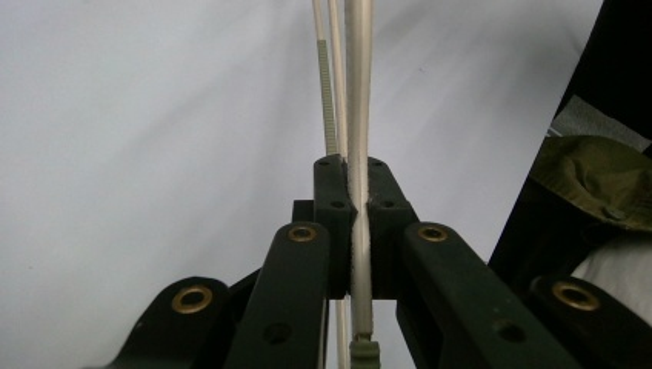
est. distance point column 83, row 137 to the cream bar at column 357, row 139 = 0.19m
point column 49, row 102 to the cream bar at column 357, row 139 depth separation = 0.12m
point column 145, row 282 to point column 311, row 268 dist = 0.15m
viewer distance to point column 145, row 282 = 0.17m
point column 249, row 269 ↔ point column 49, row 102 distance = 0.16m
